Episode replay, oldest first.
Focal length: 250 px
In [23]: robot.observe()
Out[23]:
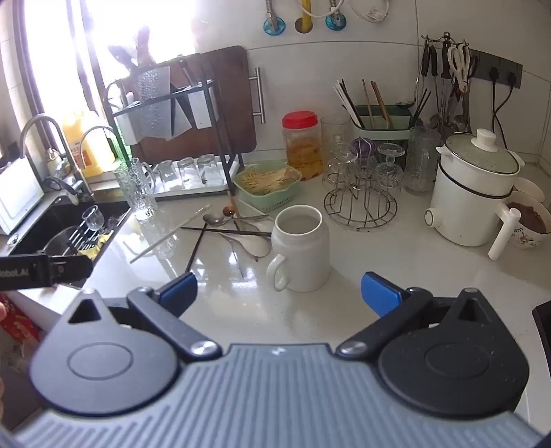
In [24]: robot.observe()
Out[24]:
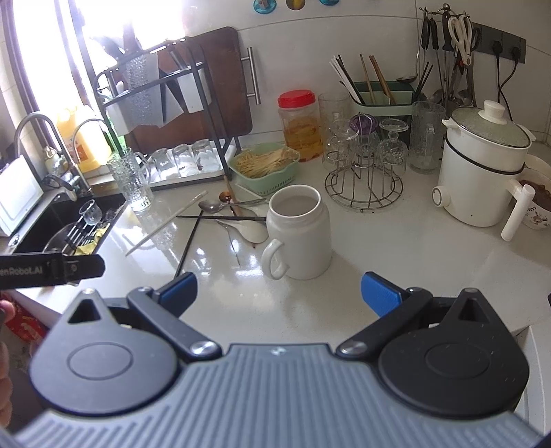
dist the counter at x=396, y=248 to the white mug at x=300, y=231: 7.6 inches
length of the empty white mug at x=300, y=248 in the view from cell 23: 5.7 inches
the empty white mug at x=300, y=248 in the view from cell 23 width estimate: 3.5 inches
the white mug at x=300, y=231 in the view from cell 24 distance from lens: 12.8 inches
